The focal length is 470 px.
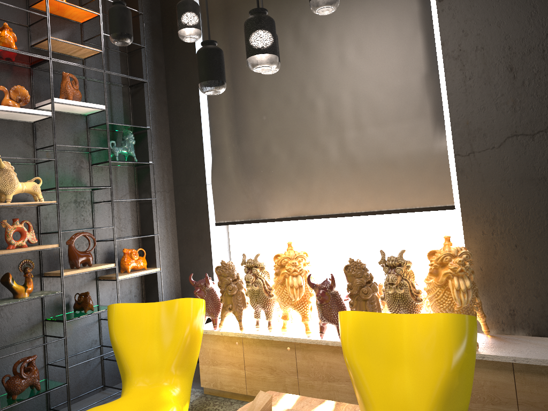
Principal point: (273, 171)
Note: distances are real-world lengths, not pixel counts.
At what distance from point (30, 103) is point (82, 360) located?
2.16 meters

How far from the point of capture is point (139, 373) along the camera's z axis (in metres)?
2.97

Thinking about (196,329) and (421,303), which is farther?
(196,329)

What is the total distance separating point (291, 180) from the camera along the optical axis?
400cm

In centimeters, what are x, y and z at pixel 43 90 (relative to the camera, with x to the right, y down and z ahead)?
(-191, -67, 391)

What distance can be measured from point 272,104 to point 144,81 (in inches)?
52.5

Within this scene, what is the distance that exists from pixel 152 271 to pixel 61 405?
1.24m

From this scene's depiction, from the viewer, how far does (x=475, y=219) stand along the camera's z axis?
302 cm

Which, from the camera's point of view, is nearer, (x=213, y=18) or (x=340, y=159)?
(x=340, y=159)

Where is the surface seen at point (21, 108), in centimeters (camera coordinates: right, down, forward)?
(-185, -46, 347)

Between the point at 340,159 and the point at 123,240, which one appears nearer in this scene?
the point at 340,159

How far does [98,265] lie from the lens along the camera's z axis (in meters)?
3.98

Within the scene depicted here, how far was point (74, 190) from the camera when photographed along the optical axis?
13.2 feet

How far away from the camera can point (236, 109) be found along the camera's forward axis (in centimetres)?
434

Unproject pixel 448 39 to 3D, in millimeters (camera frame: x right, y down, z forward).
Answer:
(1154, -871, 3127)

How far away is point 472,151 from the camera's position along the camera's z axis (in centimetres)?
304

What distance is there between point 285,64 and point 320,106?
1.69ft

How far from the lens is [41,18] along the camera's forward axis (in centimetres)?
376

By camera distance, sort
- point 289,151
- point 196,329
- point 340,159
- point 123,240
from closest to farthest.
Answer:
point 196,329, point 340,159, point 289,151, point 123,240

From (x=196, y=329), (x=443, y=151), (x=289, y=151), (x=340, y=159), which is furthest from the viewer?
(x=289, y=151)

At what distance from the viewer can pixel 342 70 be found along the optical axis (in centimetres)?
378

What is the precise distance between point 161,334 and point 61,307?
1.25 meters

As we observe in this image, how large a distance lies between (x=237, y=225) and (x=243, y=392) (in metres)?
2.31
